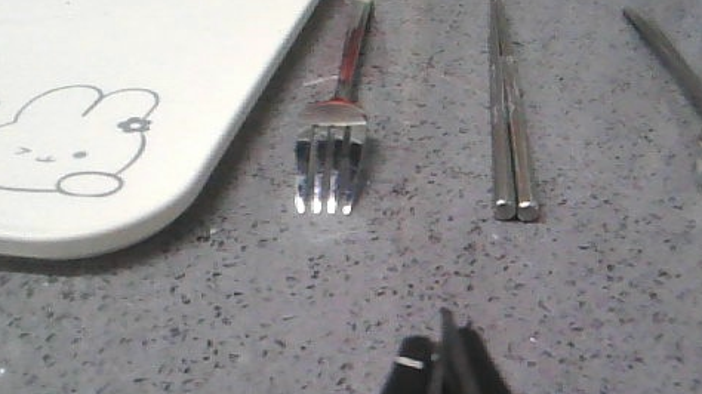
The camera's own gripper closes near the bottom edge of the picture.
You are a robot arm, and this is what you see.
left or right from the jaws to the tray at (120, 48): Left.
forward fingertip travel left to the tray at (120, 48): 0.220 m.
